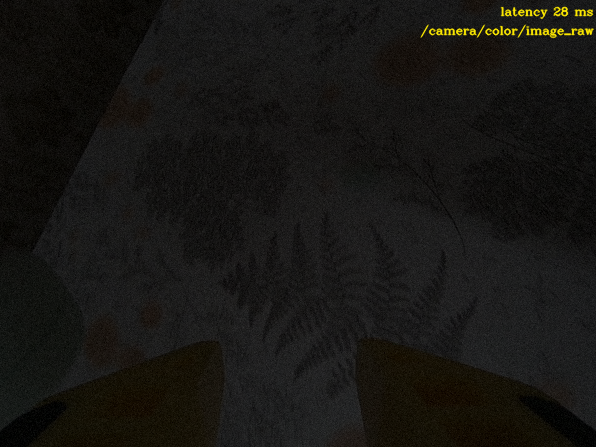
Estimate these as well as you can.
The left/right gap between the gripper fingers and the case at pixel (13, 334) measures 6.1 cm to the left.
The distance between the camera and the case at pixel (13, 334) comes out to 8.3 cm.
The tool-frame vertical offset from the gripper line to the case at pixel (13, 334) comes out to 1.2 cm up.
